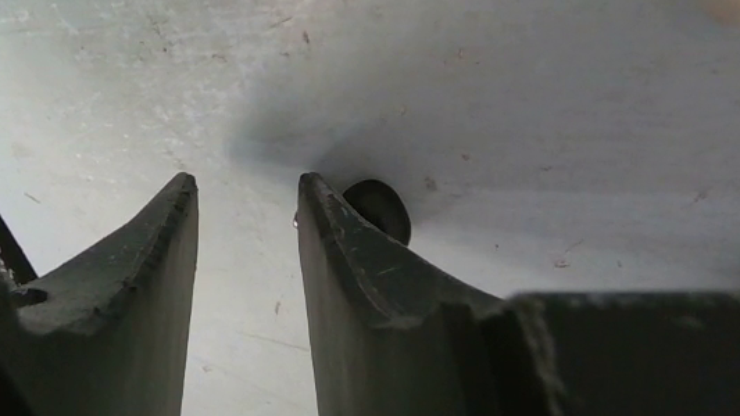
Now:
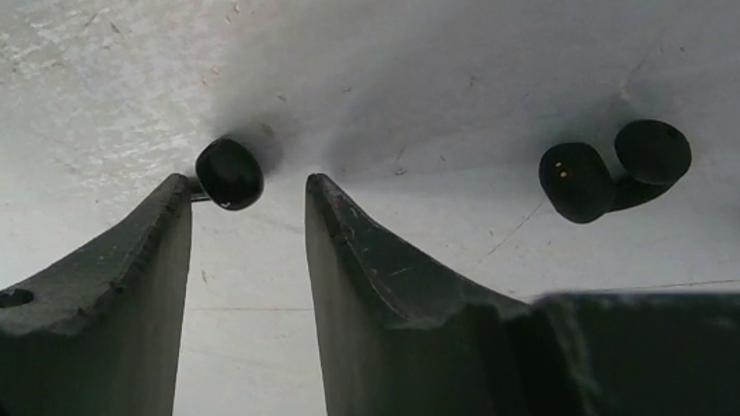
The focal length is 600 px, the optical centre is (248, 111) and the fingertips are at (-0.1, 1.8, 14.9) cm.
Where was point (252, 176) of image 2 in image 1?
[395, 224]
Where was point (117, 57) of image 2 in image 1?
[293, 67]
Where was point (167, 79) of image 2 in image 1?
[340, 105]
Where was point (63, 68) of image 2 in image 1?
[222, 62]
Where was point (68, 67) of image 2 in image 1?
[230, 63]
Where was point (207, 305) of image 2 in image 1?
[266, 335]
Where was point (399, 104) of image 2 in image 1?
[599, 198]
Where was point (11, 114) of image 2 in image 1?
[138, 93]
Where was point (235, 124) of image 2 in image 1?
[397, 169]
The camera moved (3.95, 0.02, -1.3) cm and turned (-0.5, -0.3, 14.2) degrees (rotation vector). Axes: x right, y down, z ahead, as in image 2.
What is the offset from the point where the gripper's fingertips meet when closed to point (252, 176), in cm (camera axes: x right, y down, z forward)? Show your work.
In image 1: (395, 224)
Lens distortion: small
Without the rotation = (395, 224) rotated by (0.5, 0.3, -14.2) degrees = (421, 179)
Shift in x = 421 - 252 = 169 px
Pixels from centre = 421 - 248 = 173 px
Depth = (focal length * move right - pixels from centre * move ahead) / shift = (600 * 3.95 - 173 * (-1.3)) / 169 = (2370 - (-224.9)) / 169 = 2594.9 / 169 = 15.4 cm
Right of the camera = (x - centre x) * depth / focal length = (252 - 248) * 15.4 / 600 = 0.1 cm
Down from the camera = (y - centre y) * depth / focal length = (176 - 111) * 15.4 / 600 = 1.7 cm
Offset = (right, down, depth) - fingertips = (0.1, 1.7, 15.4) - (-0.1, 1.8, 14.9) = (0.2, -0.1, 0.5) cm
Would the fingertips close on that exact spot? yes
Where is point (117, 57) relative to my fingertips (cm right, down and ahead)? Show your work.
In image 1: (293, 67)
Lens distortion: small
Without the rotation = (293, 67) rotated by (0.5, 0.3, -14.2) degrees = (283, 52)
Shift in x = 283 - 117 = 166 px
Pixels from centre = 283 - 248 = 35 px
Depth = (focal length * move right - pixels from centre * move ahead) / shift = (600 * 3.95 - 35 * (-1.3)) / 166 = (2370 - (-45.5)) / 166 = 2415.5 / 166 = 14.6 cm
Right of the camera = (x - centre x) * depth / focal length = (117 - 248) * 14.6 / 600 = -3.2 cm
Down from the camera = (y - centre y) * depth / focal length = (57 - 111) * 14.6 / 600 = -1.3 cm
Offset = (right, down, depth) - fingertips = (-3.2, -1.3, 14.6) - (-0.1, 1.8, 14.9) = (-3.1, -3.1, -0.3) cm
Would the fingertips close on that exact spot? no
